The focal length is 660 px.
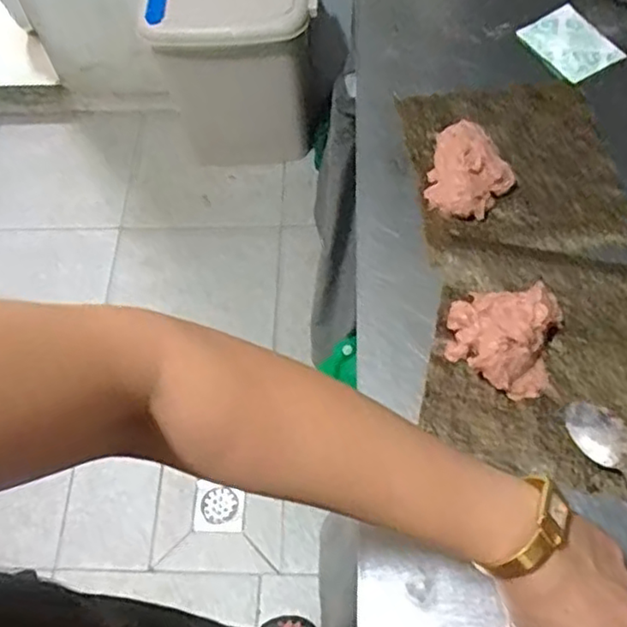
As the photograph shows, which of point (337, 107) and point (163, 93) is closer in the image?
point (337, 107)

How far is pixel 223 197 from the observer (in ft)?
5.736

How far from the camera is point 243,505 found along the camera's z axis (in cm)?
132.2

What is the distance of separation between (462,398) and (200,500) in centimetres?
92.5

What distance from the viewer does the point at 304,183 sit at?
1.682 meters

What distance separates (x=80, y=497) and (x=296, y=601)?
1.944ft

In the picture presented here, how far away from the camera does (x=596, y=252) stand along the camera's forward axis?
57.3 centimetres

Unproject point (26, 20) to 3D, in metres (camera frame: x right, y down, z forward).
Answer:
(-0.742, -0.758, 1.718)

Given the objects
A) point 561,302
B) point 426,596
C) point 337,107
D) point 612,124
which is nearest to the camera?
point 426,596

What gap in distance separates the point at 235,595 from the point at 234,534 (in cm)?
11.2

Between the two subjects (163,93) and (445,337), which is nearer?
(445,337)

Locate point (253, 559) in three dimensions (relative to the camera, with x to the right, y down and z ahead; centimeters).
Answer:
(-11.5, 46.7, 125.8)

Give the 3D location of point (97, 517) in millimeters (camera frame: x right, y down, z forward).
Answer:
(-491, 464, 1505)

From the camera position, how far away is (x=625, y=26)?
2.252 feet

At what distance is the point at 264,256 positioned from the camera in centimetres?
150.0

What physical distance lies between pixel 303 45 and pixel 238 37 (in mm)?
339

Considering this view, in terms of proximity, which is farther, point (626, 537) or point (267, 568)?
point (267, 568)

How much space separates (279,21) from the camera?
4.326 ft

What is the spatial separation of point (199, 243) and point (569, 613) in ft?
4.172

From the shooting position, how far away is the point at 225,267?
1506 millimetres

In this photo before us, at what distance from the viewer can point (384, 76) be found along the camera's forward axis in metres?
0.741

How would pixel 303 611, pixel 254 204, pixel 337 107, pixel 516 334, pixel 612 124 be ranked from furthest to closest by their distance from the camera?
pixel 254 204
pixel 303 611
pixel 337 107
pixel 612 124
pixel 516 334

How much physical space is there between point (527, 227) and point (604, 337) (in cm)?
11.7
